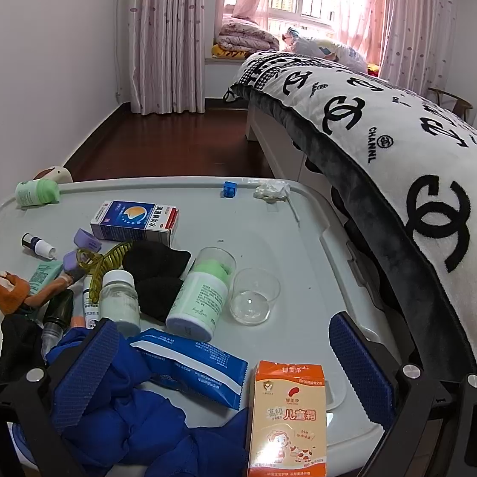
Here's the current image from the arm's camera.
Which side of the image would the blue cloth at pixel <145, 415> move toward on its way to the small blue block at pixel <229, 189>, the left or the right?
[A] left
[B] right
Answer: B
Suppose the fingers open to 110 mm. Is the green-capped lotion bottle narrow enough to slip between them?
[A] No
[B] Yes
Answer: B
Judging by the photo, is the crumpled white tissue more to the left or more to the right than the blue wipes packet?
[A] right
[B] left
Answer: A
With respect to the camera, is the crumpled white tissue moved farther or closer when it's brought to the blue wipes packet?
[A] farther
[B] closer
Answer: B
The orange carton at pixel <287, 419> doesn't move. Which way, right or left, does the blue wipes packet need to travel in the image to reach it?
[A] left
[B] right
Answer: B
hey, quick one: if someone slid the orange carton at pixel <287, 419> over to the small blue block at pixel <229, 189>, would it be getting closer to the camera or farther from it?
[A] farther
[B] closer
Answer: A
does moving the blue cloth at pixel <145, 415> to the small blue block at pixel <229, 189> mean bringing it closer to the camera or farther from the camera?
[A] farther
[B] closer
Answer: A
